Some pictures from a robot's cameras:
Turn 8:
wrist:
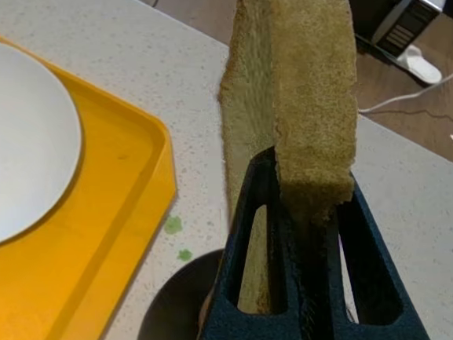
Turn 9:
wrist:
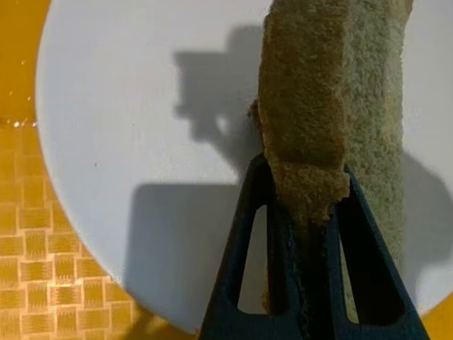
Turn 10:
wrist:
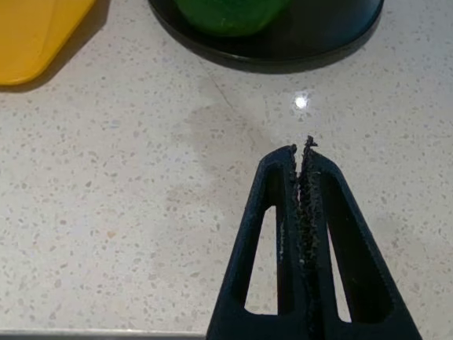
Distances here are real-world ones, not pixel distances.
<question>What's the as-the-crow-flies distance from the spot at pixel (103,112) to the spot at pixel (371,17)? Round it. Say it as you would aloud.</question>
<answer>twenty-two centimetres</answer>
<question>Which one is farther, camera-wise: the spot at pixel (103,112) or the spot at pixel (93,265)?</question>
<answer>the spot at pixel (103,112)</answer>
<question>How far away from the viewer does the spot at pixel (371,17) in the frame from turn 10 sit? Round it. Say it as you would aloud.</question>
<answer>forty centimetres</answer>
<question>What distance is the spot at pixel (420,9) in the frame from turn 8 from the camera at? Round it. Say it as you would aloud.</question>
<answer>one hundred sixty-two centimetres</answer>
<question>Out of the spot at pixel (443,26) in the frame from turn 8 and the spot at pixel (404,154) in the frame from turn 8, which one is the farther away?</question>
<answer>the spot at pixel (443,26) in the frame from turn 8</answer>
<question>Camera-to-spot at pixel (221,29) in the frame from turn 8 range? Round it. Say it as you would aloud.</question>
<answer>one hundred sixty-one centimetres</answer>
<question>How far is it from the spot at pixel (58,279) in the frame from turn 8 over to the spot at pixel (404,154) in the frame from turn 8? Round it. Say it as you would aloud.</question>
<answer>thirty-nine centimetres</answer>
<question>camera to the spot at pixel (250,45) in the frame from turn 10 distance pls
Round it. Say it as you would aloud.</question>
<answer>thirty-eight centimetres</answer>
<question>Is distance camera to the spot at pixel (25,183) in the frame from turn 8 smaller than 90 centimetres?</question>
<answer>yep</answer>
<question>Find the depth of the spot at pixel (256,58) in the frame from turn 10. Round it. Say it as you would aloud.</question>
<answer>thirty-seven centimetres</answer>
